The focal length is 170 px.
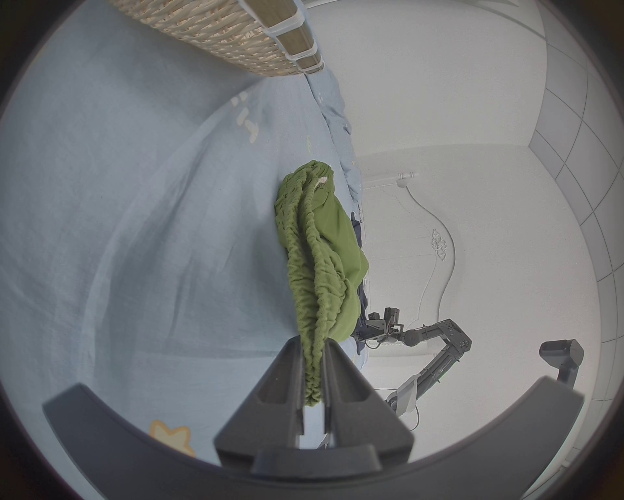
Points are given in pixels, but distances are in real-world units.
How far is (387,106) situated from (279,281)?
6.141ft

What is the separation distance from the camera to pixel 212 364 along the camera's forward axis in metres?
0.083

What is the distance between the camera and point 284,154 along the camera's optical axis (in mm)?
206

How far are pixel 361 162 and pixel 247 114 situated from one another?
6.148 feet

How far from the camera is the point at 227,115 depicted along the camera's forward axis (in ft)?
0.350

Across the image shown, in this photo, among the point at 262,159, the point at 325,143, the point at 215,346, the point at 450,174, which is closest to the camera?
the point at 215,346

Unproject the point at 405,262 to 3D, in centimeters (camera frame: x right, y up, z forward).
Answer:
(61.3, -8.0, 101.3)

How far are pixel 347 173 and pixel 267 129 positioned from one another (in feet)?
2.316

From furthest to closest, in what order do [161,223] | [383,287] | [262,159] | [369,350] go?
[383,287], [369,350], [262,159], [161,223]

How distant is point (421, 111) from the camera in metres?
1.156

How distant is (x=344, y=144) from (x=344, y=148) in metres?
0.026

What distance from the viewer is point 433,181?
3.924 ft

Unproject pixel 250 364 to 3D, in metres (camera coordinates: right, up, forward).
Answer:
(-0.048, -0.090, 0.112)

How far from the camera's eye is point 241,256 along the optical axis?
0.124m

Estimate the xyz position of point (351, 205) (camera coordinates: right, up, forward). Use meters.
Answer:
(0.219, 0.244, 0.894)

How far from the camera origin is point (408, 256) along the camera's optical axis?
1023 millimetres

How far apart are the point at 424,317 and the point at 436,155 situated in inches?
61.36

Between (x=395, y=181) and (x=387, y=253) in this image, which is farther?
(x=395, y=181)

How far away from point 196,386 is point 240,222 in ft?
0.382

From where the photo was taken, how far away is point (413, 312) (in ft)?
2.880

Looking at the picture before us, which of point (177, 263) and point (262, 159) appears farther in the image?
point (262, 159)

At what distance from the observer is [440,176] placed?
3.923ft

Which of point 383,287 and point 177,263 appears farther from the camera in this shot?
point 383,287
